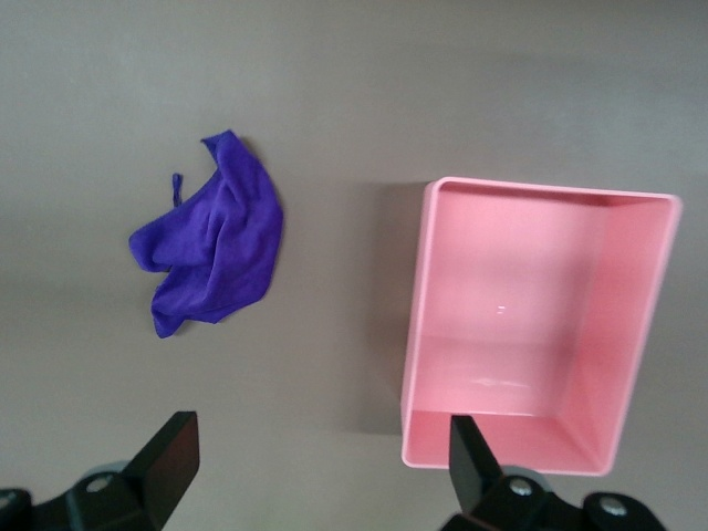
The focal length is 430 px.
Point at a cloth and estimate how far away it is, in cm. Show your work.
Pixel: (217, 242)
Edge pixels: (133, 254), (280, 208)
Apparent size = √((280 − 133)² + (254 − 208)²) = 154 px
True size ≈ 17.7 cm
Distance = focal length × true size ÷ apparent size = 430 × 17.7 ÷ 154 = 49.4 cm
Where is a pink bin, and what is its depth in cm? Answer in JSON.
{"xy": [539, 277], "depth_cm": 52.3}
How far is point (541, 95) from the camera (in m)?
0.473
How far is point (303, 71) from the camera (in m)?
0.464
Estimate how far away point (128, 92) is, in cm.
46.6
